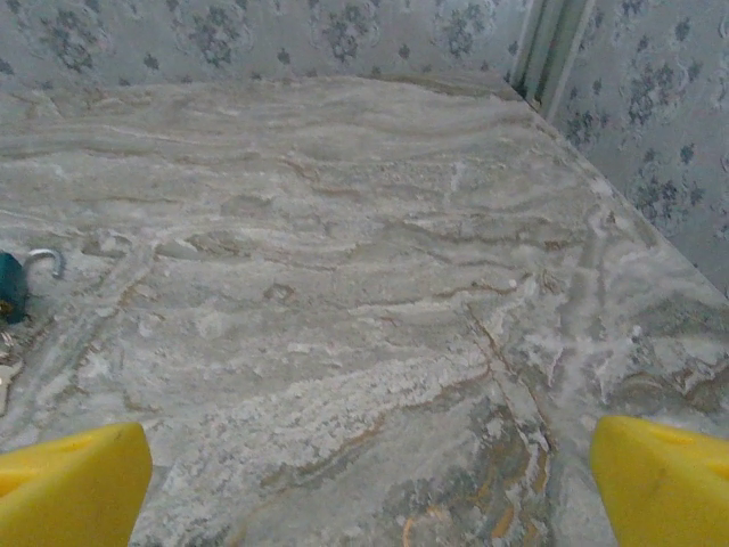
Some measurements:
Query: What is the depth value of pixel (277, 286)? Report lengths in centimetres. No need to be exact. Answer in a sentence.
Result: Its depth is about 23 centimetres.
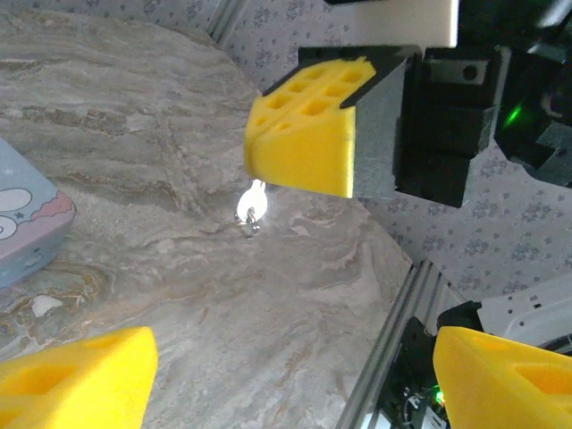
Query: What is the depth value of pixel (329, 52)? Report lengths in centimetres. No need to be exact. Answer in a sentence.
Result: Its depth is about 17 centimetres.
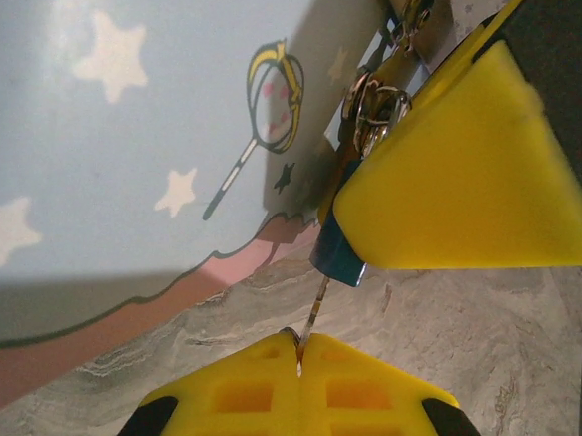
Query: What is the depth value of pixel (242, 289)? Report lengths in centimetres. No need to be exact. Answer in a sentence.
Result: Its depth is about 18 centimetres.
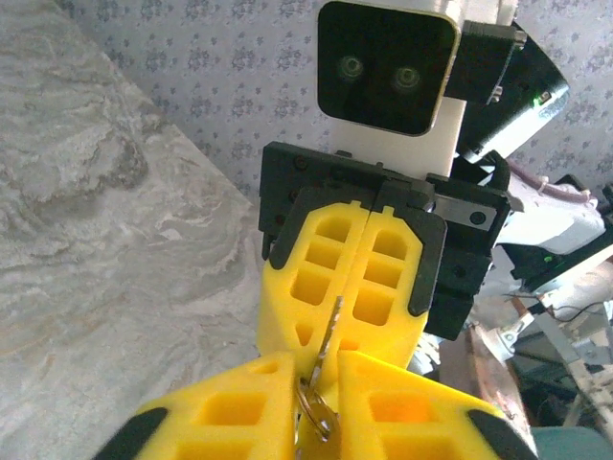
Query: What is the depth value of pixel (285, 379)? Report lengths in centimetres. No need to be exact. Answer in a sentence.
Result: Its depth is about 7 centimetres.
